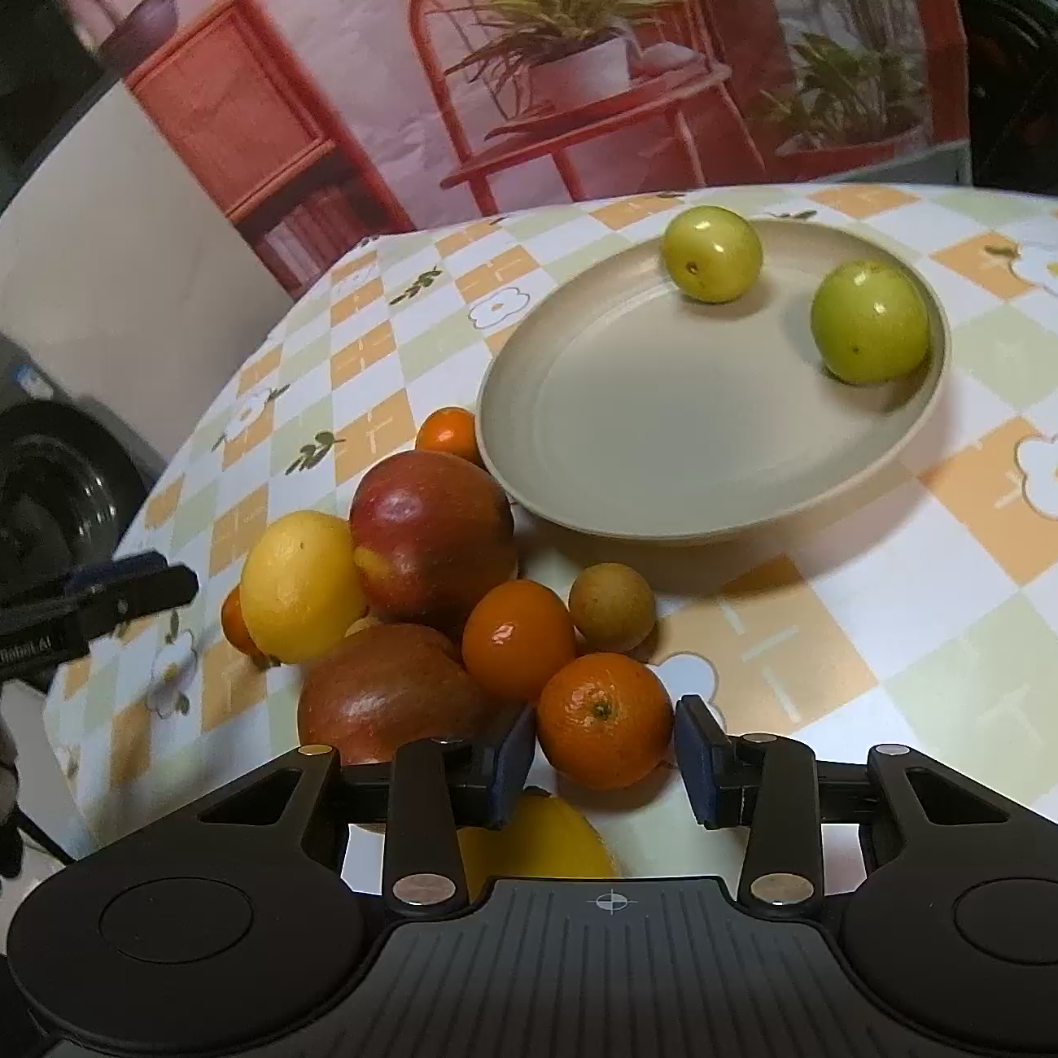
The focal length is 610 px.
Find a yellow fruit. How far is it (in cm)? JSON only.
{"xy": [299, 585], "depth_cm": 21.1}
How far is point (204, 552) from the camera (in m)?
0.339
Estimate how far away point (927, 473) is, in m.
0.190
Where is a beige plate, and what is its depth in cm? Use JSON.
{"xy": [639, 413], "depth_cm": 24.9}
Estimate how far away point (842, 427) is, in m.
0.207
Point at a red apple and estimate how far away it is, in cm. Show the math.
Pixel: (430, 523)
Edge pixels: (354, 549), (512, 534)
Span in pixels = sqrt((512 - 354)^2 + (549 - 534)^2) = 159 px
Real span ≈ 5.4 cm
Depth = focal length * real span / span in pixels = 610 * 5.4 / 159 = 20.7 cm
